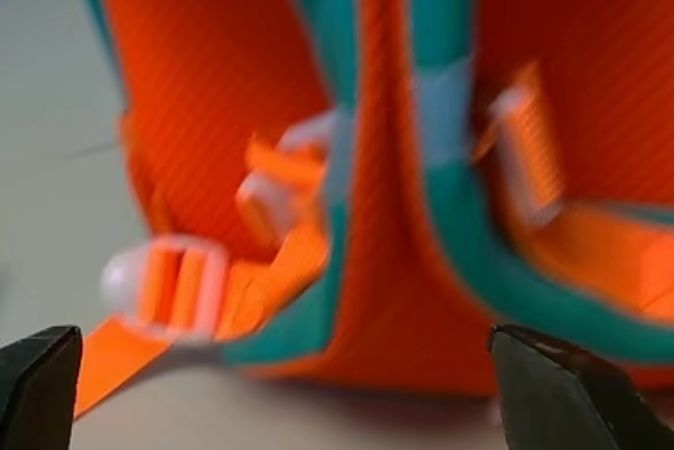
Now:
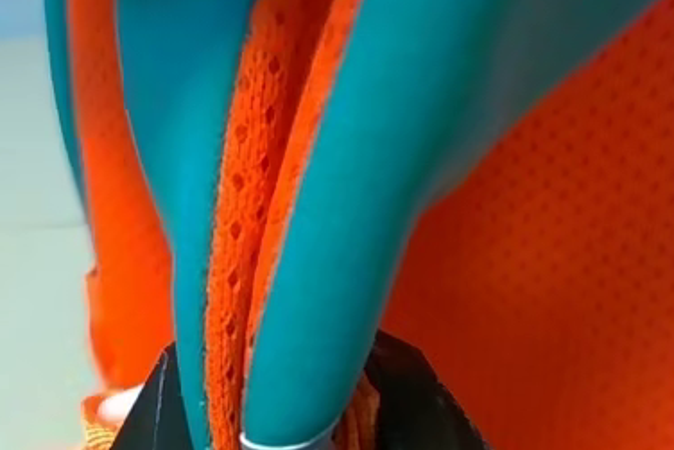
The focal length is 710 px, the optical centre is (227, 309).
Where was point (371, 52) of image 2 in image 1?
out of view
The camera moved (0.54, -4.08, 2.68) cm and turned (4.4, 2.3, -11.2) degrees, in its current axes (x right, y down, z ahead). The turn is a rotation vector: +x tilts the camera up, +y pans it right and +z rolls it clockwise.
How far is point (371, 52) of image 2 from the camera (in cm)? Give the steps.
Match in image 1: out of view, so can't triangulate
Depth by eye ≈ 5.8 cm
